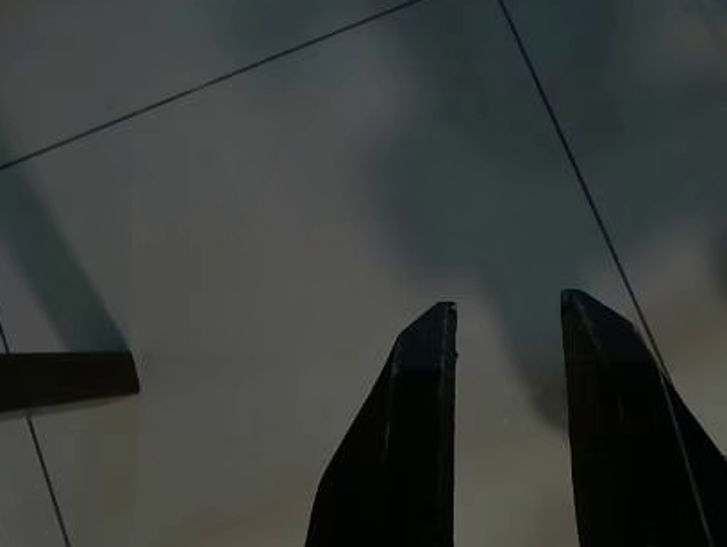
From where this photo was taken, how far away is the spot at (165, 437)?
[a] 42.4 centimeters
[b] 73.0 centimeters
[c] 24.6 centimeters
[b]

Calculate the distance from the spot at (420, 18) to the spot at (704, 100).
[a] 7.8 centimeters
[b] 4.0 centimeters
[c] 29.9 centimeters
[d] 15.2 centimeters
[c]

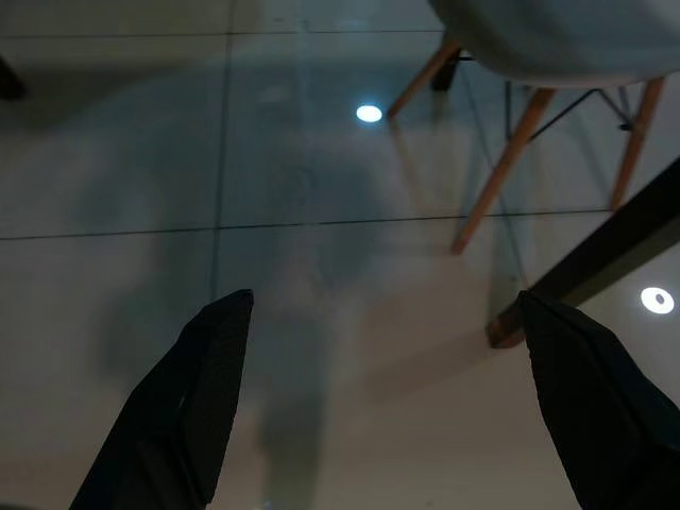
From where this photo was taken, how far away is the spot at (422, 167)?
[a] 92.1 centimeters
[b] 56.2 centimeters
[a]

Calculate the distance from the spot at (300, 164) to the spot at (198, 163).
[a] 10.9 centimeters
[b] 85.6 centimeters
[c] 43.0 centimeters
[d] 21.6 centimeters
[d]

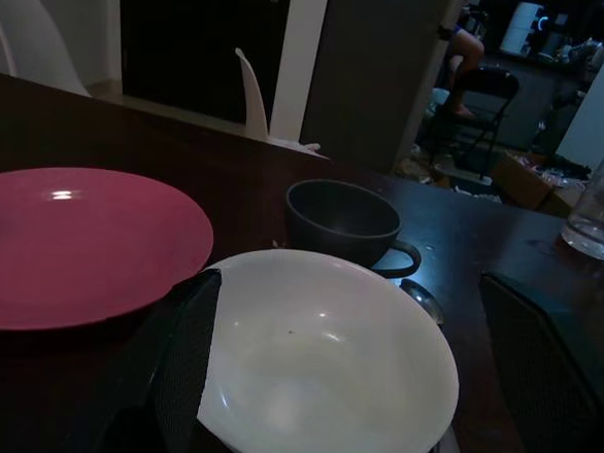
From where this photo was taken, how far away is the spot at (178, 151)?
[a] 171.6 centimeters
[b] 93.8 centimeters
[c] 51.3 centimeters
[d] 28.0 centimeters
[c]

Calculate the distance from the spot at (349, 354) to the spot at (349, 448).
[a] 2.7 centimeters
[b] 5.6 centimeters
[c] 11.3 centimeters
[d] 1.4 centimeters
[b]

